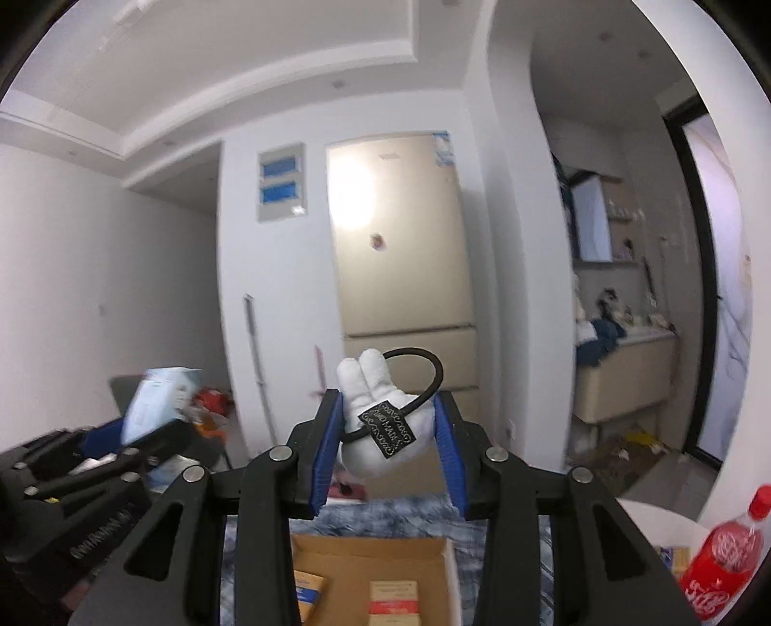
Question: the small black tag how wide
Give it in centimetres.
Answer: 1.5 centimetres

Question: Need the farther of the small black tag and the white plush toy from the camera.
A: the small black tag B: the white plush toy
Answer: B

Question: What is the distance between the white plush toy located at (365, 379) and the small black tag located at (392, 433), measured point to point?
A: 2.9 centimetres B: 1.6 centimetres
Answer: A

